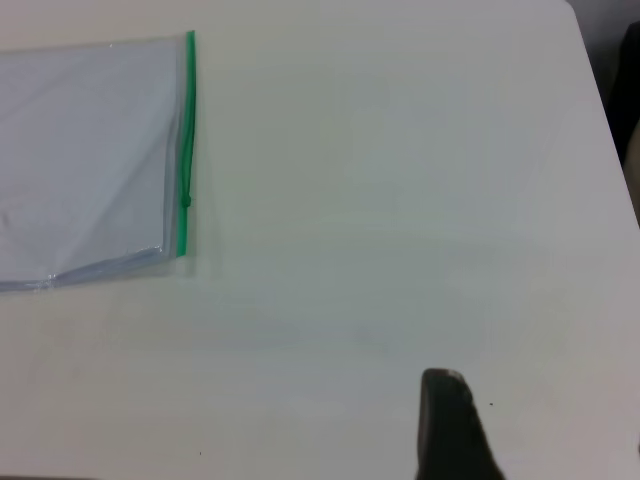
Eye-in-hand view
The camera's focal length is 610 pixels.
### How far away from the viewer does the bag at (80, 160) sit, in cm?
About 59.4 cm.

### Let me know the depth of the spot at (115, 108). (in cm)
About 62.6 cm.

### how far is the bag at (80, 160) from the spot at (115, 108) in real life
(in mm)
About 70 mm.

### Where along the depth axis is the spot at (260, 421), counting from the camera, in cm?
About 46.5 cm.

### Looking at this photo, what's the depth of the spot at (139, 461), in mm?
About 452 mm.

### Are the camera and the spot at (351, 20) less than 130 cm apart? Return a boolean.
True

